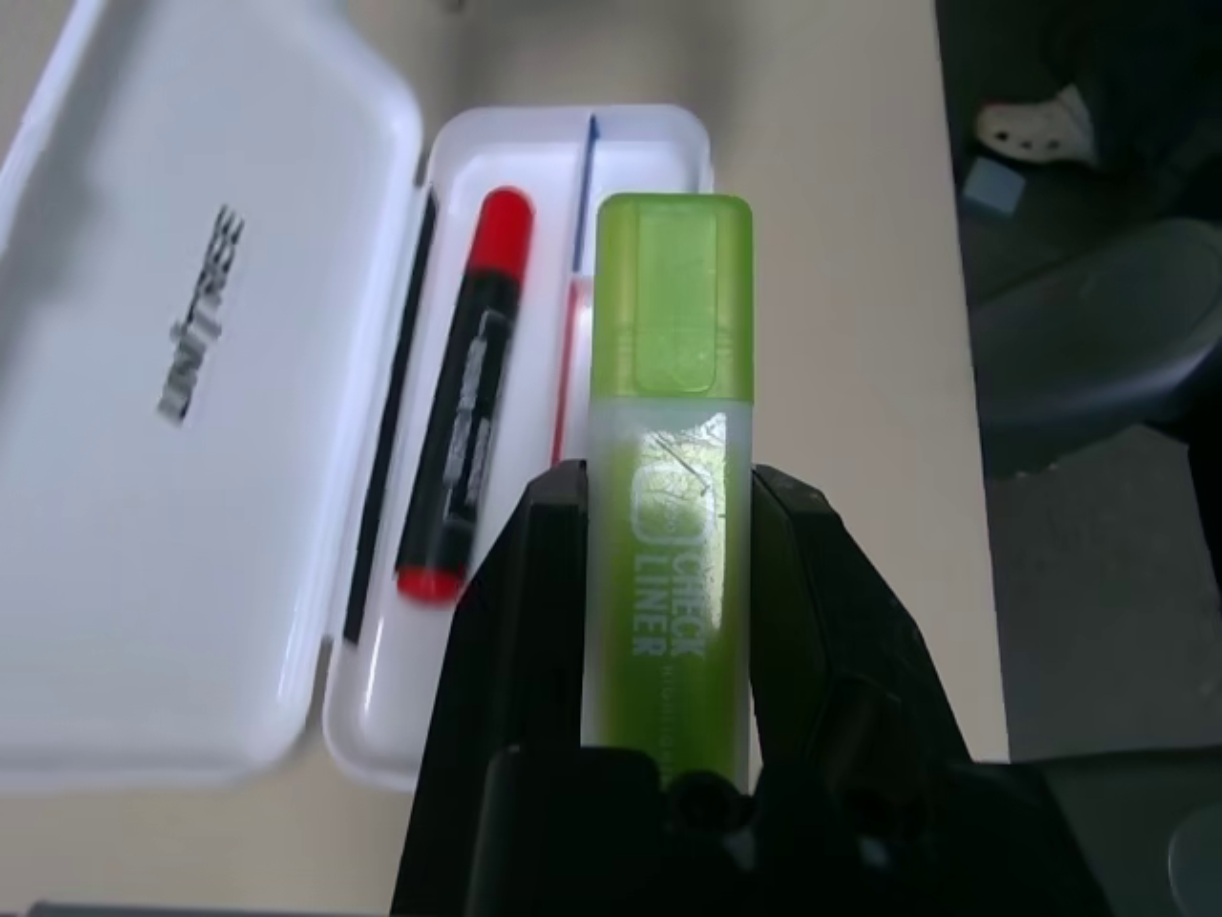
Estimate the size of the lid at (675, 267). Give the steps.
True size ≈ 2.9 cm
Edge pixels: (672, 396), (677, 195)
Apparent size = sqrt((677 - 672)^2 + (396 - 195)^2) = 201 px
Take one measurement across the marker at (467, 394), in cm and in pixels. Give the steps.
True size ≈ 1.6 cm
Edge pixels: (437, 388), (495, 400)
Apparent size = sqrt((495 - 437)^2 + (400 - 388)^2) = 59 px
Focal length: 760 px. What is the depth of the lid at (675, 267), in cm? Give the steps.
Depth = focal length * true size / apparent size = 760 * 2.9 / 201 = 11.0 cm
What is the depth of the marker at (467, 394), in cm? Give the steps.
Depth = focal length * true size / apparent size = 760 * 1.6 / 59 = 20.6 cm
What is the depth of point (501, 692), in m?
0.075
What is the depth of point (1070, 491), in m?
0.935
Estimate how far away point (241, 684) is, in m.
0.169
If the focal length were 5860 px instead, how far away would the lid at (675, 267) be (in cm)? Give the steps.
Depth = focal length * true size / apparent size = 5860 * 2.9 / 201 = 84.5 cm
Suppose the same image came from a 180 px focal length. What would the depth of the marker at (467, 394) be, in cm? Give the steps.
Depth = focal length * true size / apparent size = 180 * 1.6 / 59 = 4.9 cm
